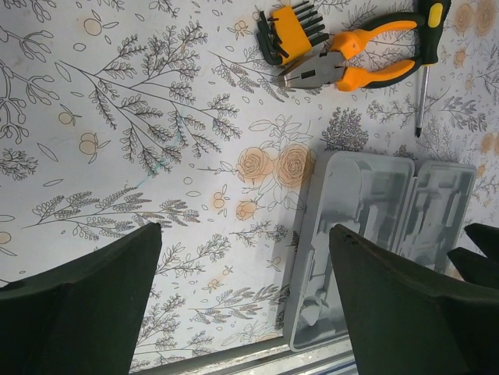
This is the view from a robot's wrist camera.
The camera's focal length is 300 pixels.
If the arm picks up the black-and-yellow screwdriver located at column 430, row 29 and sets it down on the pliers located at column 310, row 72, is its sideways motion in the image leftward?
yes
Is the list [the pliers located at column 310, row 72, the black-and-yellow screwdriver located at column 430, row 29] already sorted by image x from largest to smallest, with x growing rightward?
no
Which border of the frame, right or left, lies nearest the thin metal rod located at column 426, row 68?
right
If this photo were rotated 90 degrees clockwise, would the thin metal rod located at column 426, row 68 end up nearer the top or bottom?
bottom
